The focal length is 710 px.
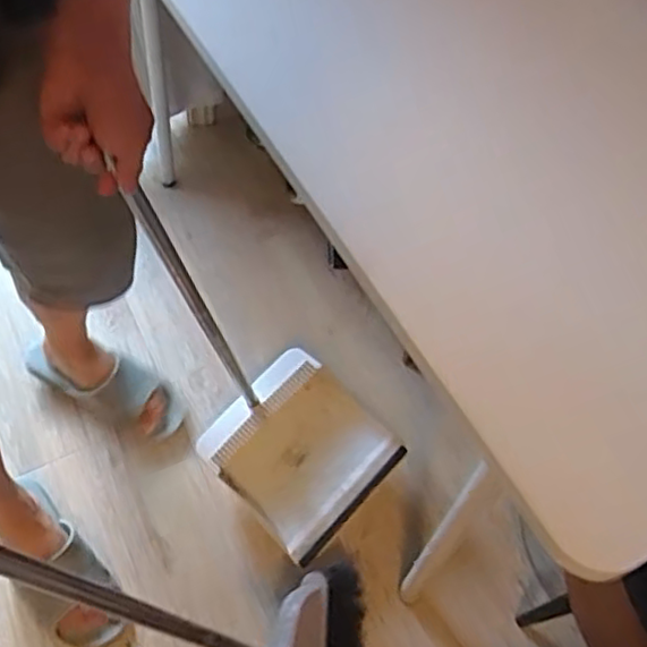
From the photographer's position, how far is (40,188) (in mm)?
704

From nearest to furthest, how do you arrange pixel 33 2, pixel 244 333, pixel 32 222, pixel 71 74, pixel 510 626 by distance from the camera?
pixel 33 2
pixel 71 74
pixel 32 222
pixel 510 626
pixel 244 333

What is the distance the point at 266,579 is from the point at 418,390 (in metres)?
0.411

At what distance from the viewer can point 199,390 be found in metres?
1.261

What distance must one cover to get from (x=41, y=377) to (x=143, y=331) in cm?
19.8

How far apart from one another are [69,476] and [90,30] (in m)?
0.835

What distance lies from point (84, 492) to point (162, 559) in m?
0.166

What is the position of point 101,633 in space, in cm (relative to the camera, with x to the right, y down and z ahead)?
(-31.3, 43.3, 102.3)

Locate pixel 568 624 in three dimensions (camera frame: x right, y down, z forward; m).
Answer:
(0.352, 0.433, 1.079)

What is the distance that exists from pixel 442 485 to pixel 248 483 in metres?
0.329

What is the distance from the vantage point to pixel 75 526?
107.8 cm

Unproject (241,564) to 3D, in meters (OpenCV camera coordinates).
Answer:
(-0.127, 0.366, 1.114)

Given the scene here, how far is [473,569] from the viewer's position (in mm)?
1128

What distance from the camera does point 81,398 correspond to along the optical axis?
4.002 feet

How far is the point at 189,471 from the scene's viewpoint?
1.199 m

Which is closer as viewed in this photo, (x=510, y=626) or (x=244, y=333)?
(x=510, y=626)

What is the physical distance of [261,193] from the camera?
1460 millimetres

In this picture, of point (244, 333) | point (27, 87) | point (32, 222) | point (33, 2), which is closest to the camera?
point (33, 2)

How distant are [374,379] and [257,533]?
1.122 feet

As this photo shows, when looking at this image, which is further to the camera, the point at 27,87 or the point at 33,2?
the point at 27,87

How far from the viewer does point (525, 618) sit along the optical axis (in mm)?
1098

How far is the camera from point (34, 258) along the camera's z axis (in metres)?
0.746

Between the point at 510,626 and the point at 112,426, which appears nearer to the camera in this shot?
the point at 510,626
